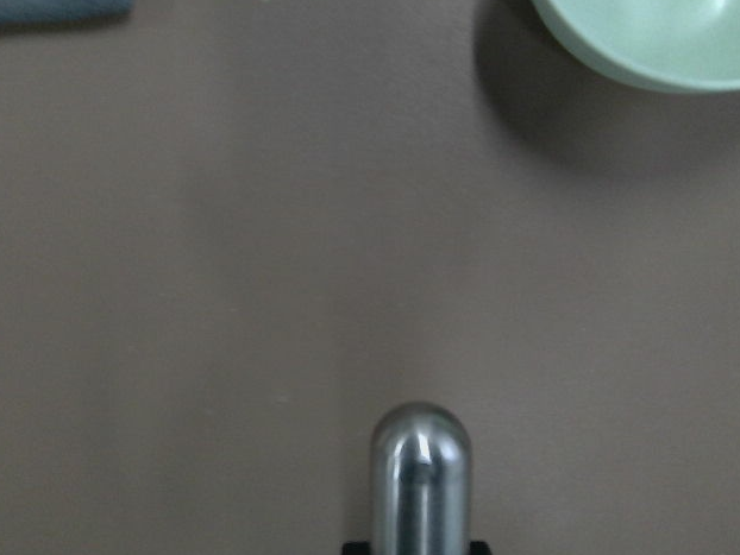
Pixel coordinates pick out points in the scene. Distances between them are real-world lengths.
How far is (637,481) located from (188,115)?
0.258m

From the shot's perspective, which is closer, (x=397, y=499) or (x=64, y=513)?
(x=397, y=499)

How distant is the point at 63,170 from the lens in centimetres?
25.0

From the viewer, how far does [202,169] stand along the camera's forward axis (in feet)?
0.809

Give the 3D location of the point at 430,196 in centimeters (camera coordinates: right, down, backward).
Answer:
(2.6, -3.6, -24.2)

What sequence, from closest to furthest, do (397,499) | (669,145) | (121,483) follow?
1. (397,499)
2. (669,145)
3. (121,483)

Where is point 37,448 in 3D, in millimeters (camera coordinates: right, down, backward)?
(-157, 81, -259)

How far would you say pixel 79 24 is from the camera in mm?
246

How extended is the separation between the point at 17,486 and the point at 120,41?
0.214m

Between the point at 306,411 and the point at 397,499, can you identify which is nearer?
the point at 397,499

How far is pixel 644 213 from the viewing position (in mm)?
237

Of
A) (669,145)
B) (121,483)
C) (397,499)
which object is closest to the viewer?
(397,499)

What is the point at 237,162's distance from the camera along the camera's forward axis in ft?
0.805

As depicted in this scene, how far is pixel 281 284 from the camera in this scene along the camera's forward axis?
0.248 metres

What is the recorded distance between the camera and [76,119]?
248 millimetres

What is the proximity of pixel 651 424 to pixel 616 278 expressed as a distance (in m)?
0.066

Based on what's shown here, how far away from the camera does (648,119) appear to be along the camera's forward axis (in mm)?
235

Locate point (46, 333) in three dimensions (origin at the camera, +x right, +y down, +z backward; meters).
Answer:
(-0.150, 0.026, -0.255)

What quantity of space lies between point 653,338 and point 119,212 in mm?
244

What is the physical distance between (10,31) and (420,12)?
18.7cm

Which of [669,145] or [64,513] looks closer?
[669,145]

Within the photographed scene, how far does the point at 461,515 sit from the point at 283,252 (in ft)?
0.444

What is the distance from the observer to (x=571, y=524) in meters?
0.247
